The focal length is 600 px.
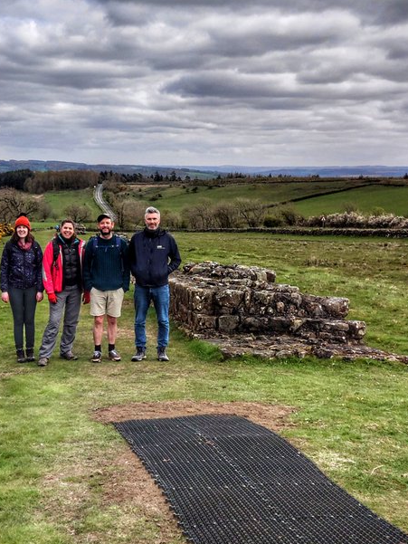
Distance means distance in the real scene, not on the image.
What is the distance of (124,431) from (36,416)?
1.61 meters

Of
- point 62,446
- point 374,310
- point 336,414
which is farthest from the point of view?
point 374,310

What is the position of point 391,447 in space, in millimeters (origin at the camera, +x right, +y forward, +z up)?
(2400, 7848, -2285)

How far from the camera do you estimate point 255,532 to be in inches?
214

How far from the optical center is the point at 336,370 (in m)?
12.8

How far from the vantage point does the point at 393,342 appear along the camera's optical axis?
1607 centimetres

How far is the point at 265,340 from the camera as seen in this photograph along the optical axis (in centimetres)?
1444

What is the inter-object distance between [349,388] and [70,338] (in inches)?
228

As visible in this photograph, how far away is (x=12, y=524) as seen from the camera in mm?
5476

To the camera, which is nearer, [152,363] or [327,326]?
[152,363]

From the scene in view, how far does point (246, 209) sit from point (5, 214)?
30.8 m

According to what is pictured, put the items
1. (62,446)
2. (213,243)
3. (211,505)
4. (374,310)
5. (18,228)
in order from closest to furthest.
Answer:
(211,505) < (62,446) < (18,228) < (374,310) < (213,243)

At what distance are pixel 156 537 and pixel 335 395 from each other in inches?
229

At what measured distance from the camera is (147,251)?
12285mm

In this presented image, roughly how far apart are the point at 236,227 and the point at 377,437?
204 ft

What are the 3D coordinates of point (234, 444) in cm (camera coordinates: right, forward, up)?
(38, 747, -219)

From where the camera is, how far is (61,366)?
12.1 meters

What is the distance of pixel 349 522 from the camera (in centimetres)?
569

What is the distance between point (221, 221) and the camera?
242ft

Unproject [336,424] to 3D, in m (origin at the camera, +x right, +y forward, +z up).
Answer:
(1.88, 8.68, -2.22)

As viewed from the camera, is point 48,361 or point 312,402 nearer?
point 312,402

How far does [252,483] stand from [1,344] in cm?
966

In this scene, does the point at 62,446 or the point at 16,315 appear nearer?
the point at 62,446
